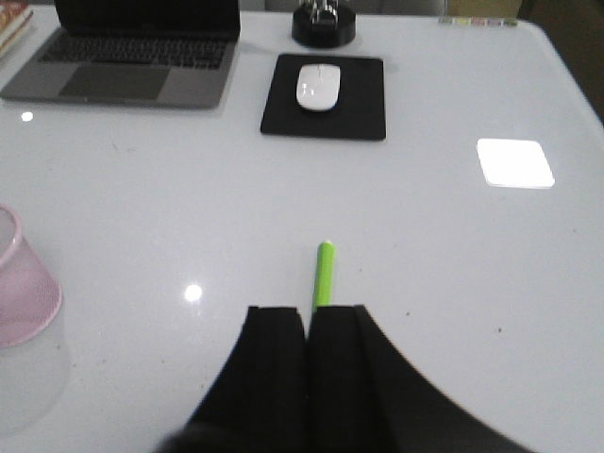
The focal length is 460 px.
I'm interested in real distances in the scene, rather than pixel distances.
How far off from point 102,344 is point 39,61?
1.597 feet

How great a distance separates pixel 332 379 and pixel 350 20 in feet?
2.432

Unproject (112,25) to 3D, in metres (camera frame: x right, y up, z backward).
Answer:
(-0.301, 0.306, -0.758)

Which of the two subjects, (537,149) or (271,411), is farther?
(537,149)

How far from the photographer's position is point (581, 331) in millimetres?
414

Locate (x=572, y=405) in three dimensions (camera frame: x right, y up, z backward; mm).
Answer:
(217, -150, -371)

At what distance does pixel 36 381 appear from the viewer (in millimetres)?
384

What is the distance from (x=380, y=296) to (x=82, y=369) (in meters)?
0.266

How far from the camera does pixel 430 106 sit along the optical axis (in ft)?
2.082

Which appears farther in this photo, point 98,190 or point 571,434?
point 98,190

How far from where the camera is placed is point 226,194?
0.524m

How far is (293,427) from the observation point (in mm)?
76

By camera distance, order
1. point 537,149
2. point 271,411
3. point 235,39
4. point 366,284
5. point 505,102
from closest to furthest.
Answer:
point 271,411, point 366,284, point 537,149, point 505,102, point 235,39

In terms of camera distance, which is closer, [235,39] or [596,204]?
[596,204]

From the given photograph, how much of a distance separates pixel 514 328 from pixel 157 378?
31.1cm

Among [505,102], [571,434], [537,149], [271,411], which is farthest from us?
[505,102]

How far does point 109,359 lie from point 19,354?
7.8 cm

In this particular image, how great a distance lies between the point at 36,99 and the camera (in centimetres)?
63.3

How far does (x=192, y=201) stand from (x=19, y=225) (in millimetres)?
183

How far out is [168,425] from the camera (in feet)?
1.187

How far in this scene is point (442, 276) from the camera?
45.3 centimetres

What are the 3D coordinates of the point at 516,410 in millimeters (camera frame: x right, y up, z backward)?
(171, -153, -369)

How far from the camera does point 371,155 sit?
1.866 feet
